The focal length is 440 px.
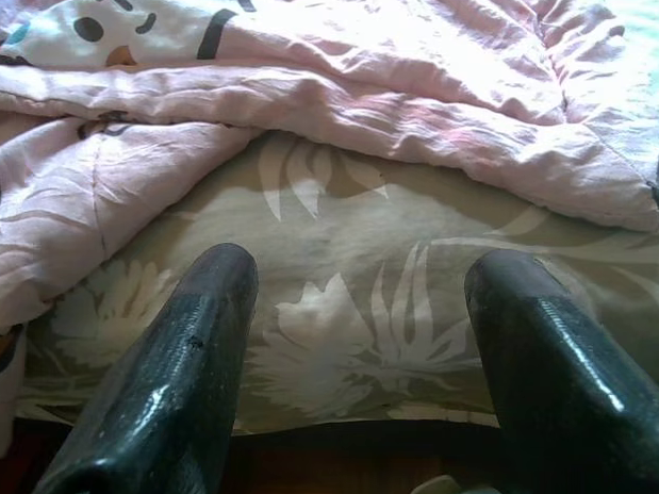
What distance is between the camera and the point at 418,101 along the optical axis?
0.253 meters

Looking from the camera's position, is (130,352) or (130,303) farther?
(130,303)

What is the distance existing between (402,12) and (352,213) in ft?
0.512

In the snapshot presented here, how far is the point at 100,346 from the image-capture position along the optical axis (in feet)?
0.908

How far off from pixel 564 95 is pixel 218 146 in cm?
20.8

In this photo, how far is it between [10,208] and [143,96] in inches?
4.05

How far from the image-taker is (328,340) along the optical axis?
25.3cm

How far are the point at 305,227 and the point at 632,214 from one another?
0.567 ft

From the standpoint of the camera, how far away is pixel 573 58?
0.864 ft

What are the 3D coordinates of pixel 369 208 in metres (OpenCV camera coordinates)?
(0.023, -0.023, 0.255)

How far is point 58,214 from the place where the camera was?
243 millimetres

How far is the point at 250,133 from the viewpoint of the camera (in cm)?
27.3

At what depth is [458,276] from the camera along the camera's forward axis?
0.776ft

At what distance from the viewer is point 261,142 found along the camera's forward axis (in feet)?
0.921

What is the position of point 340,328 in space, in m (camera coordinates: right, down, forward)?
(0.006, 0.048, 0.249)

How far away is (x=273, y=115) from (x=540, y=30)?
19.0 cm

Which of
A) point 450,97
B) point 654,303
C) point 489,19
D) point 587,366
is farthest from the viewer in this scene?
point 489,19

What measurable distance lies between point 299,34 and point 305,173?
0.092 m

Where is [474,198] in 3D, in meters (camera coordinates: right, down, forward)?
(0.081, -0.027, 0.241)

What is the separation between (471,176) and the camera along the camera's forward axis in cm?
23.7

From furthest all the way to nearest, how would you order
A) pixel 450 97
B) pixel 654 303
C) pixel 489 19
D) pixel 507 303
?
pixel 489 19, pixel 450 97, pixel 654 303, pixel 507 303

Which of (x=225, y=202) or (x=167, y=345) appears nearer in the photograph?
(x=167, y=345)

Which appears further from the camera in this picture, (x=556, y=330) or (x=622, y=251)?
(x=622, y=251)
